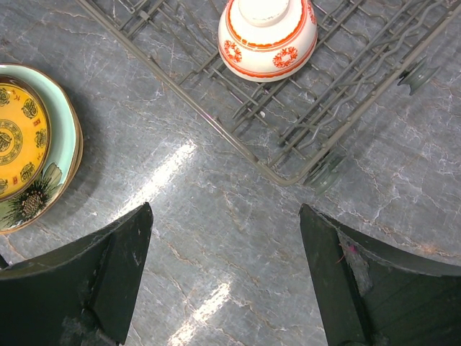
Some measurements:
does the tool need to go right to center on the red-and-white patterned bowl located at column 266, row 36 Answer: yes
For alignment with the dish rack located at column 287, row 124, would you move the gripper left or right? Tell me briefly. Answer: Right, as far as I can tell.
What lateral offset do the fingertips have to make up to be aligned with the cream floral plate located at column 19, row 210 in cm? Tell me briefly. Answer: That's 24 centimeters left.
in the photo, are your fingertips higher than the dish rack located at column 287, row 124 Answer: No.
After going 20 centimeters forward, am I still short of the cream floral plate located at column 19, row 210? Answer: no
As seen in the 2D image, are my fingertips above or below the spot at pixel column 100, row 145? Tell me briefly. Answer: The fingertips appear below the spot at pixel column 100, row 145 in the 2D image.
